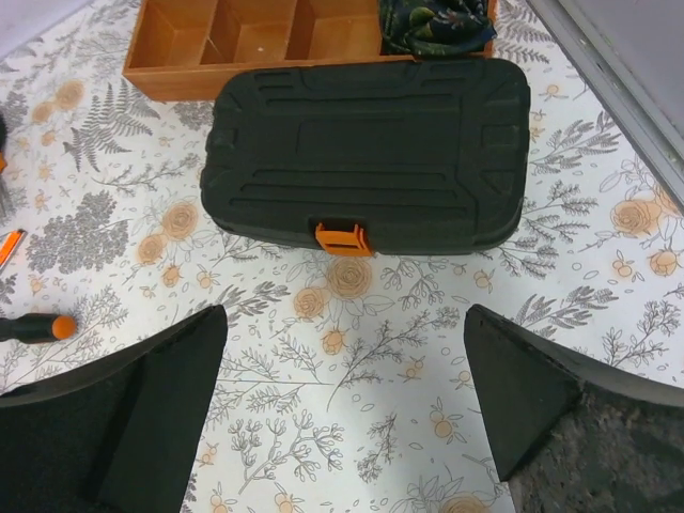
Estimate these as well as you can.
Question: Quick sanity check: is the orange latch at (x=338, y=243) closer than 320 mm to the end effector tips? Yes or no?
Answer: yes

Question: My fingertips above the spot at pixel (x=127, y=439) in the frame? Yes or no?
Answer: yes

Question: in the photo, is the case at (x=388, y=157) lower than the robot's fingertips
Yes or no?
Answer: no

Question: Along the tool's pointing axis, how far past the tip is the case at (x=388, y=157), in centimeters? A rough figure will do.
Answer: 16 cm

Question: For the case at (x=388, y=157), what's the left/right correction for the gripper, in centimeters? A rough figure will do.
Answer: right 3 cm

